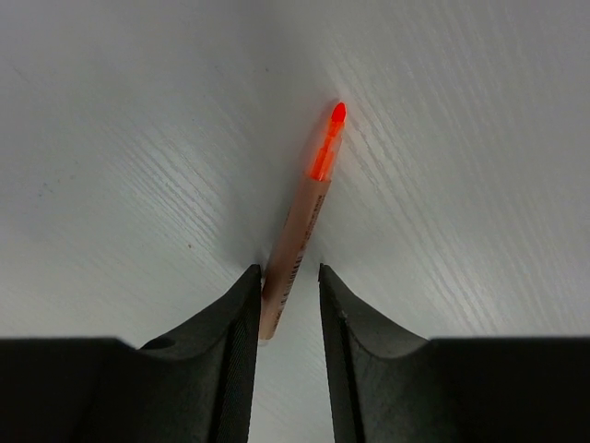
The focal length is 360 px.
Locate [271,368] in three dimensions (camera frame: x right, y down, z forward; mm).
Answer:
(-11, 73, 178)

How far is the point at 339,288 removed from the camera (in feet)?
0.376

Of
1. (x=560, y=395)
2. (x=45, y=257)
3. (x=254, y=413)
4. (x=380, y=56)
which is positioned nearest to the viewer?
(x=560, y=395)

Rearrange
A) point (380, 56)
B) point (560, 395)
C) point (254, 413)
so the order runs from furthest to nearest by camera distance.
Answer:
point (254, 413), point (380, 56), point (560, 395)

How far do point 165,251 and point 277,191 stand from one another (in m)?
0.052

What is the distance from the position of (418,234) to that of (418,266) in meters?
0.016

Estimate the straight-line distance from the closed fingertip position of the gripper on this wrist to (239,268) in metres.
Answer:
0.021

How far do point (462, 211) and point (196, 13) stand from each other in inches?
4.74

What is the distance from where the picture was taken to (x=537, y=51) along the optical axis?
120mm

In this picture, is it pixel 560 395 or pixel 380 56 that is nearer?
pixel 560 395

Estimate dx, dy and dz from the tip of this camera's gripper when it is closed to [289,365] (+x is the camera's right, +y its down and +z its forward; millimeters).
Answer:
(0, 50, 29)

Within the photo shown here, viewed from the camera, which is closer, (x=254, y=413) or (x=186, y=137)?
(x=186, y=137)

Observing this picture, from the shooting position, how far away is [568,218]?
0.150 m

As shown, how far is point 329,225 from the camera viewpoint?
14.5 cm

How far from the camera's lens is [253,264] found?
0.478 feet

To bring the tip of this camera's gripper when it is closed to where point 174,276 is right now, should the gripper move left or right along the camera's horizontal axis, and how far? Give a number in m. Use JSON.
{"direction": "left", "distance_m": 0.048}

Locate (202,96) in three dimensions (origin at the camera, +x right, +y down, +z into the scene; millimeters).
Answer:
(-30, -42, 120)

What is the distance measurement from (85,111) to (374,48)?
0.098 metres

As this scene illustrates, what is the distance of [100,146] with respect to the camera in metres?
0.125

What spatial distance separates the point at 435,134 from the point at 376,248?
5.0 cm

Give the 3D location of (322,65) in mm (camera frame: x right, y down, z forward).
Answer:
(9, -51, 118)

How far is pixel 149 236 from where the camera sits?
142mm

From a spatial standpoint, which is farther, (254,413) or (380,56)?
(254,413)

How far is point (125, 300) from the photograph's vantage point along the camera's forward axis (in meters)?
0.155

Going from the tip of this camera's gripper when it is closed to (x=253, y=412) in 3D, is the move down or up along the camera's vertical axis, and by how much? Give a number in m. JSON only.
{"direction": "down", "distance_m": 0.081}

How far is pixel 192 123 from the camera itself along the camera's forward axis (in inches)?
4.86

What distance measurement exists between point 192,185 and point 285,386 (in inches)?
4.56
